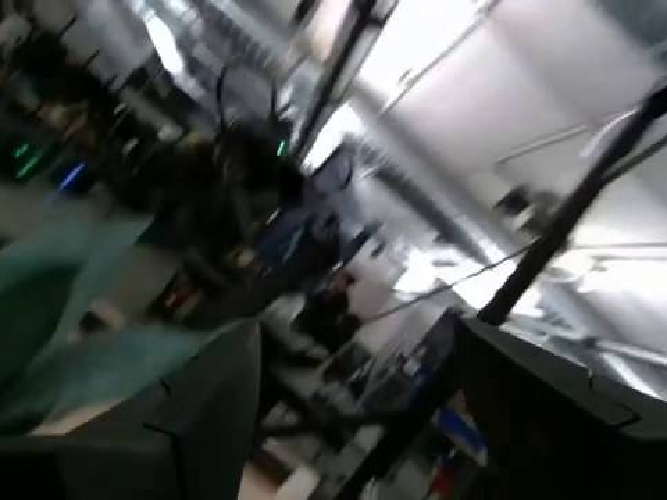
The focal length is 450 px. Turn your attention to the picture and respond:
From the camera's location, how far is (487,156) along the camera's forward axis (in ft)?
12.142

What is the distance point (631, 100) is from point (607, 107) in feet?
0.437

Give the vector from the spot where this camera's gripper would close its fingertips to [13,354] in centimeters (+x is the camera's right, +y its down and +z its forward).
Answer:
(-15.3, 2.8, 8.9)

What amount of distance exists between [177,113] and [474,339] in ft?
16.790

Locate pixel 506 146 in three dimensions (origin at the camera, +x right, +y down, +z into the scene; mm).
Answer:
(1295, -778, 3440)

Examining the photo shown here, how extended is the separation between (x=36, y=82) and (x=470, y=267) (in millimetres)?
4553

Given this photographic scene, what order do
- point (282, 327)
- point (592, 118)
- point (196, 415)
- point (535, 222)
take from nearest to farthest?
1. point (196, 415)
2. point (282, 327)
3. point (592, 118)
4. point (535, 222)

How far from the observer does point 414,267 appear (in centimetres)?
493.8

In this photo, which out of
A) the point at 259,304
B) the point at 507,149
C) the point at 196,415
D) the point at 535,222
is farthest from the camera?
the point at 535,222

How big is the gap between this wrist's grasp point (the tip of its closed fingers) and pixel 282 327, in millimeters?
1380

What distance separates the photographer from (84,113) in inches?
167.82

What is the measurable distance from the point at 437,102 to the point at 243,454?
12.023 feet

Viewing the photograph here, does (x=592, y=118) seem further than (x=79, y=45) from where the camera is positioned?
No

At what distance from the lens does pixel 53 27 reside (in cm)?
386.7

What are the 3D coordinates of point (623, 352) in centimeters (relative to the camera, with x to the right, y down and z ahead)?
(243.4, 86.1, 385.7)

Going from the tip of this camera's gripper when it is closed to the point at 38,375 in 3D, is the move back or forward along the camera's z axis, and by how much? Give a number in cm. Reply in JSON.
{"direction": "forward", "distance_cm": 10.8}

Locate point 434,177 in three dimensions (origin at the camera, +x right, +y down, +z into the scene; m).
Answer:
(0.959, -0.698, 4.368)

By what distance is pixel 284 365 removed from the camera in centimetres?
140.8

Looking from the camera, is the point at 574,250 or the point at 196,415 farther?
the point at 574,250

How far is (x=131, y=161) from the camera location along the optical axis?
458.6 cm

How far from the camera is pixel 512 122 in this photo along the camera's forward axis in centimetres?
317.7

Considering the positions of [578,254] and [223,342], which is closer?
[223,342]

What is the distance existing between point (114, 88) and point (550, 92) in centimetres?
391.7

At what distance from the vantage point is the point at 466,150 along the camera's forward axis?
3.808 meters

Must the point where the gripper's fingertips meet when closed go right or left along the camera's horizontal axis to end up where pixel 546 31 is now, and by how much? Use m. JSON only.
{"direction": "right", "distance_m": 1.117}

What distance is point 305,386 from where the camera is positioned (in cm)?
131.9

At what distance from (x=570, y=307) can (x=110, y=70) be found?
15.845 feet
